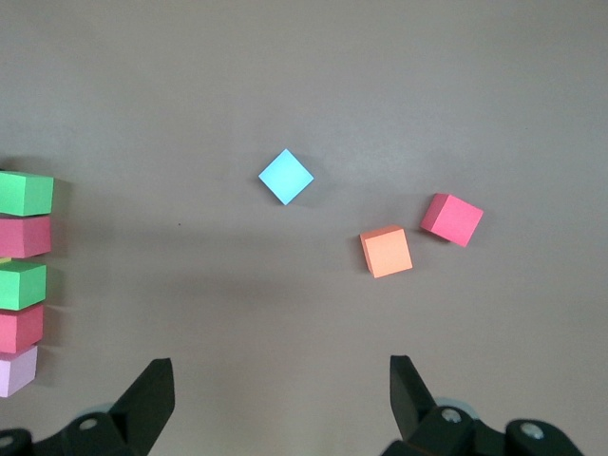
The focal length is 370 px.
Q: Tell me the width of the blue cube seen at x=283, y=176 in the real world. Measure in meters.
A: approximately 0.059 m
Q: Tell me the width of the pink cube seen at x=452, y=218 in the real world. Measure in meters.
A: approximately 0.076 m
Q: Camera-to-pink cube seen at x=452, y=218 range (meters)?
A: approximately 0.555 m
